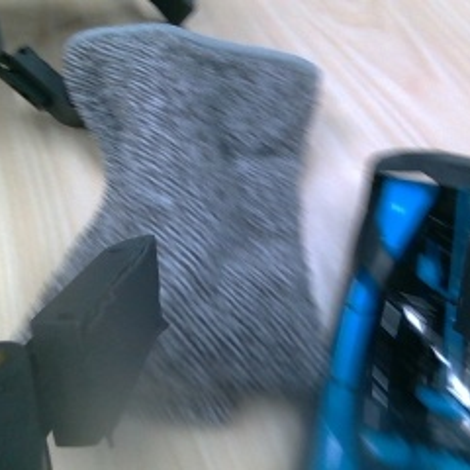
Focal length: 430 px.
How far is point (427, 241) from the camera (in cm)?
14.2
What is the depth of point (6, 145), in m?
0.206
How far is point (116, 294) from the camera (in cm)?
7.2
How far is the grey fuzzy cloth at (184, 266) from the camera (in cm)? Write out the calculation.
Physical size ≈ 14.9 cm
Opposite edges: (184, 30), (184, 418)
Size in the image = 418 − 30 = 388 px
Distance from the camera = focal length × physical size ÷ size in the image = 430 × 14.9 ÷ 388 = 16.5 cm
